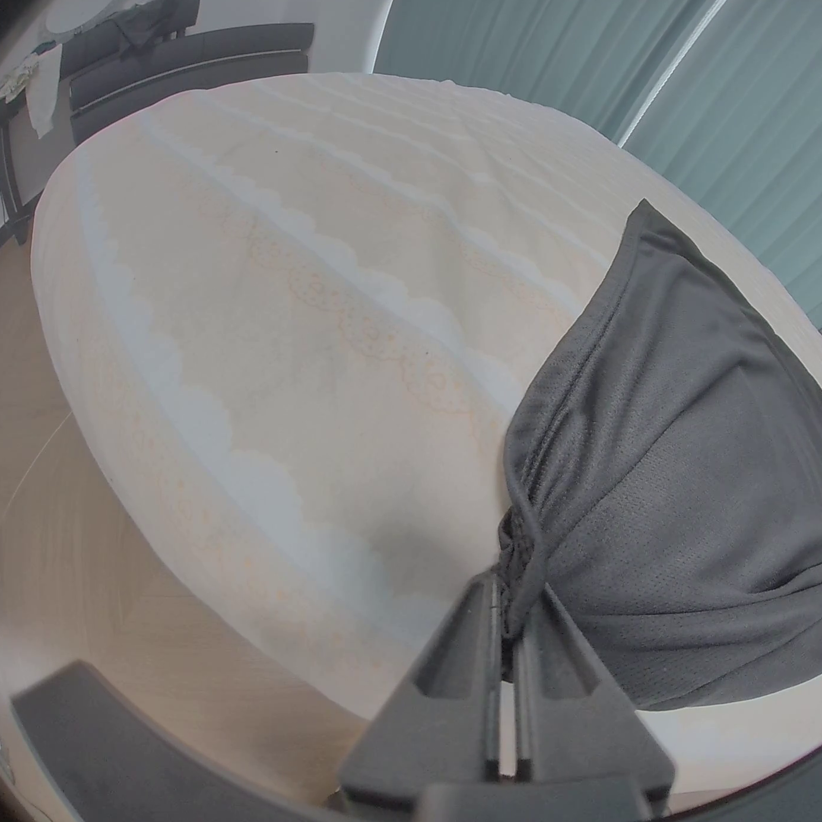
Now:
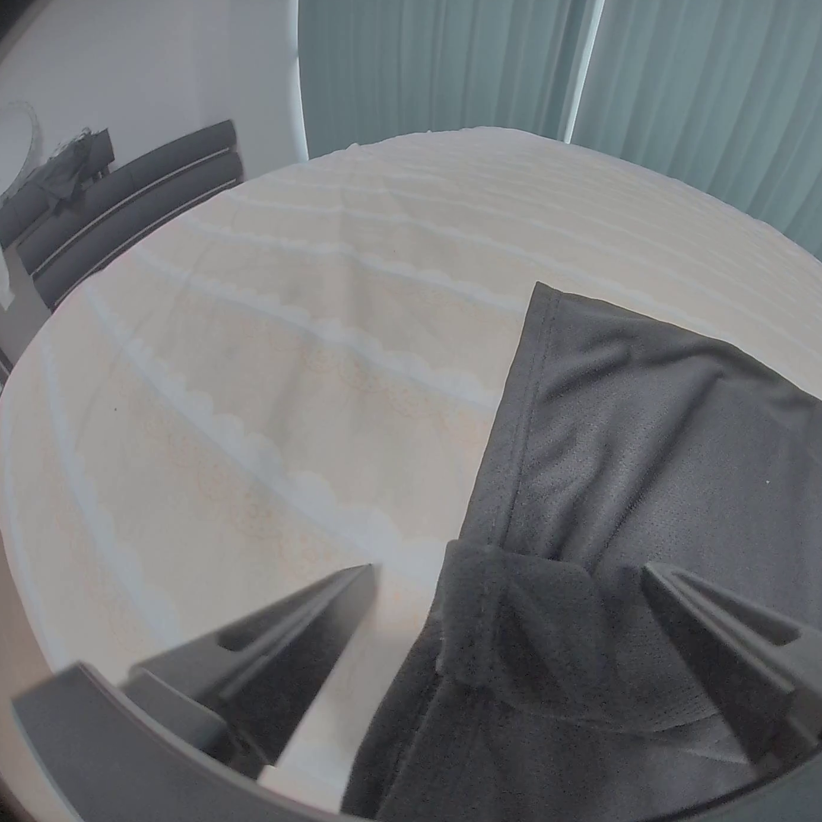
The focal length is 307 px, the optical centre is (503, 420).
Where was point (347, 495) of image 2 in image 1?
[506, 246]
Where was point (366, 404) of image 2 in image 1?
[512, 217]
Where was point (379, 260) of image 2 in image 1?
[501, 158]
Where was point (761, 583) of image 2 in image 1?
[741, 408]
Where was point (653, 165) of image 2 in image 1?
[688, 192]
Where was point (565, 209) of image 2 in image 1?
[621, 187]
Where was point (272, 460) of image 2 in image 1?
[449, 213]
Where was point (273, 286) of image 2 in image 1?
[421, 140]
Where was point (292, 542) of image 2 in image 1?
[469, 251]
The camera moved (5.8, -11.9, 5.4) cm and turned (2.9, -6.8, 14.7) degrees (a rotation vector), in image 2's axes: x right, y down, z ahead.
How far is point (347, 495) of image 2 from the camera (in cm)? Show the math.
Same point in image 1: (506, 246)
Lens distortion: too large to triangulate
Depth by eye ≈ 11.0 cm
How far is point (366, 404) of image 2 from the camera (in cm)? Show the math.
Same point in image 1: (512, 217)
Lens distortion: too large to triangulate
Depth by eye ≈ 13.4 cm
